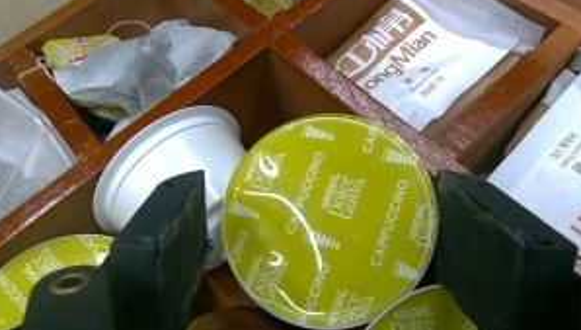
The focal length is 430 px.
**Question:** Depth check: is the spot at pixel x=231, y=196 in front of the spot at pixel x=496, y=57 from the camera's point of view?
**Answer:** yes

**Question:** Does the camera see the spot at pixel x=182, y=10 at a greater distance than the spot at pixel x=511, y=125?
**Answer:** yes

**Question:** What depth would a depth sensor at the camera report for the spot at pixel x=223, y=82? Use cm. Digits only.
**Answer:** 12.7

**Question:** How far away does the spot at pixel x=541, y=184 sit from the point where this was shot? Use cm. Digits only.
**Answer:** 11.0

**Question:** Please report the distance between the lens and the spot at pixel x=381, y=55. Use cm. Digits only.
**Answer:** 14.3

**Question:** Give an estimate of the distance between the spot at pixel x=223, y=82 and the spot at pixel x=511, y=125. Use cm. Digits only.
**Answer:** 8.4

